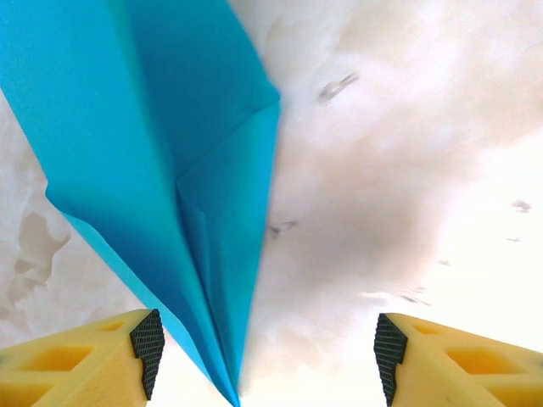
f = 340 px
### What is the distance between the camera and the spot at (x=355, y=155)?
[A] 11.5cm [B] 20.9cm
A

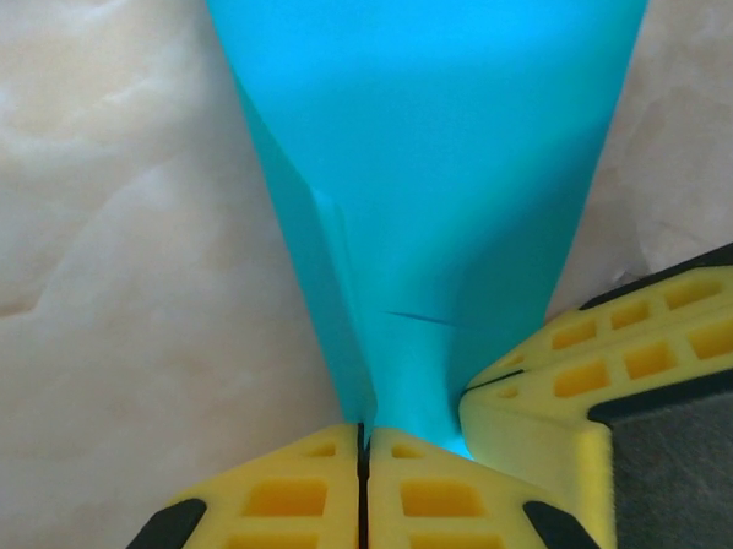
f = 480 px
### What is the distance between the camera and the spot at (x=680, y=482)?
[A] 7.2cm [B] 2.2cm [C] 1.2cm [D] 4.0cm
A

